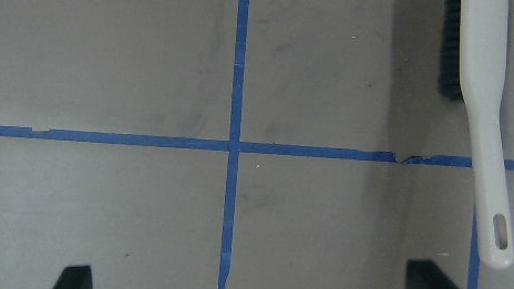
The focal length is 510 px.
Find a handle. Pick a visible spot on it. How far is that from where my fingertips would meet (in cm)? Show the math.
Where the fingertips would meet: pixel (247, 277), depth ≈ 16.0 cm
Handle: pixel (495, 240), depth ≈ 40.6 cm
Forward = object depth - fingertip depth = 40.6 - 16.0 = 24.6 cm
Right of the fingertips ≈ 21.5 cm
Down from the fingertips ≈ 6.4 cm
Straight-line distance = √(forward² + right² + down²) = √(24.6² + 21.5² + 6.4²) = 33.3 cm
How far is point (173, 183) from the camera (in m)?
0.484
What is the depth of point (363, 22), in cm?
48.6
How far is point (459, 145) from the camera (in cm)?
48.9
